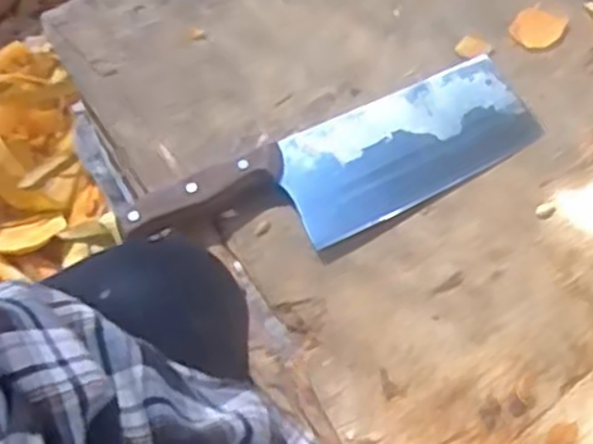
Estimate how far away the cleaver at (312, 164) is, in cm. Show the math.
Endpoints: (127, 235), (505, 81)
Real size: about 29.8 cm
Apparent size = sqrt((505 - 127)^2 + (235 - 81)^2) = 408 px
Focal length: about 810 px
Depth = focal length * real size / apparent size = 810 * 29.8 / 408 = 59.2 cm
